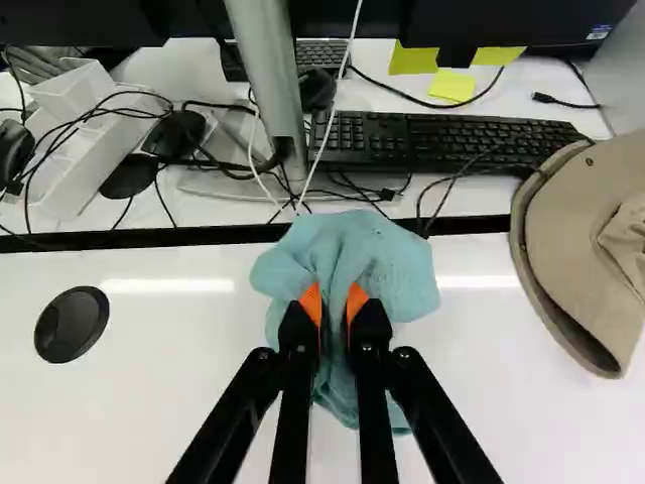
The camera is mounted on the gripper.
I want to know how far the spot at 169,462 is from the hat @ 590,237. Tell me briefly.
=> approx 538 mm
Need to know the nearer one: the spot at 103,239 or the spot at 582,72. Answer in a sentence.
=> The spot at 103,239 is the nearer one.
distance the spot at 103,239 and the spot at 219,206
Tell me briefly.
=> About 163 mm, straight-line.
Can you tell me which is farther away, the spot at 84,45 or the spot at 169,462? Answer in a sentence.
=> That's the spot at 84,45.
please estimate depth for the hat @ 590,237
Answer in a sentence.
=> That's 299 mm.
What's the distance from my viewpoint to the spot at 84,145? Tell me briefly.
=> Roughly 342 mm.
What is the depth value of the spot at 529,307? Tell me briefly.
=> 284 mm or so.
